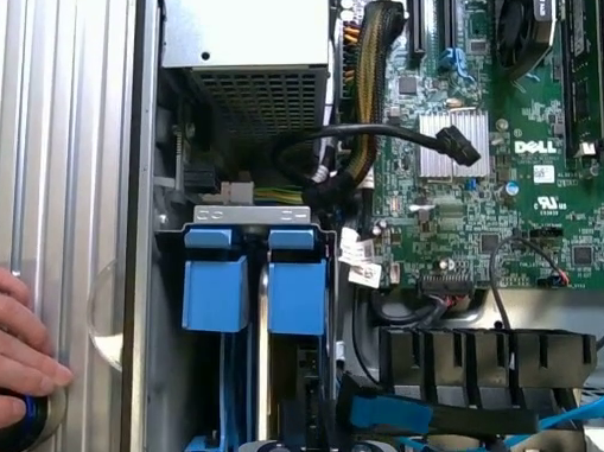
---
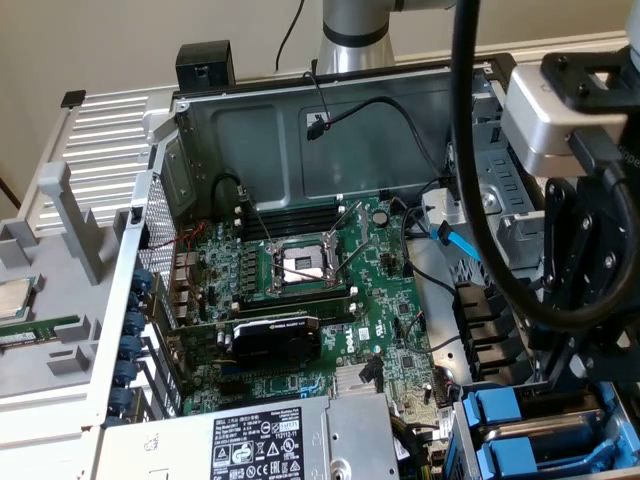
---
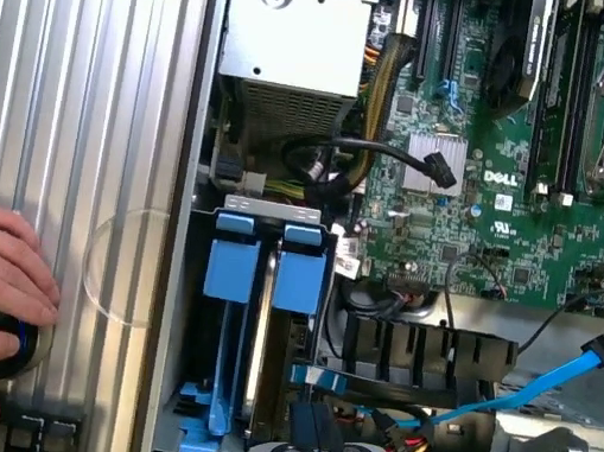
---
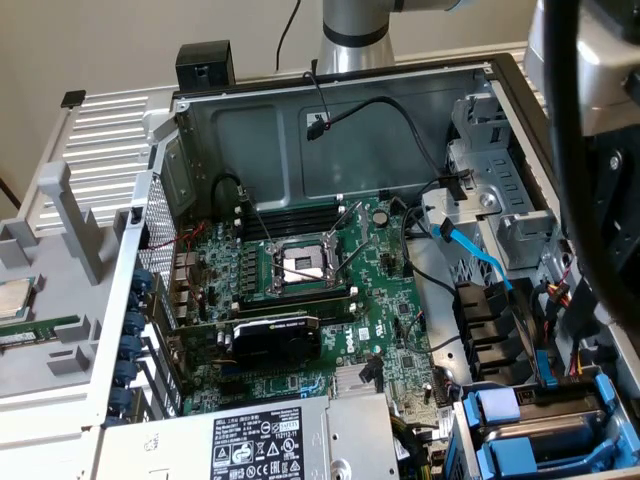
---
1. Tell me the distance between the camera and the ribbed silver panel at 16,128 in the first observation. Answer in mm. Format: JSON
{"answer_mm": 354}
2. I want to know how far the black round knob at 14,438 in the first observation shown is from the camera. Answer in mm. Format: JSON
{"answer_mm": 290}
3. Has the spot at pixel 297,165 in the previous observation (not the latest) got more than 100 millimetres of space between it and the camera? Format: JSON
{"answer": true}
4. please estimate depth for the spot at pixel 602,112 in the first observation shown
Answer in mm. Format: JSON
{"answer_mm": 293}
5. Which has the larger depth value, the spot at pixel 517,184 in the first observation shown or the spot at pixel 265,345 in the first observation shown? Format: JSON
{"answer": "spot at pixel 517,184 in the first observation shown"}
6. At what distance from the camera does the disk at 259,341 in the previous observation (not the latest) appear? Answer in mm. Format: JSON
{"answer_mm": 221}
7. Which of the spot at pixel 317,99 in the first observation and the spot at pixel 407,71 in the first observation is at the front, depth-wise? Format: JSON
{"answer": "spot at pixel 317,99 in the first observation"}
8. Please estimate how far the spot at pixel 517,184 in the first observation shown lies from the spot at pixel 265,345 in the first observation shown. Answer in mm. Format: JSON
{"answer_mm": 223}
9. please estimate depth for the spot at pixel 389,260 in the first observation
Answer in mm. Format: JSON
{"answer_mm": 314}
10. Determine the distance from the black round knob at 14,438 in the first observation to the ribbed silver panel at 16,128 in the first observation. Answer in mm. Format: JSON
{"answer_mm": 229}
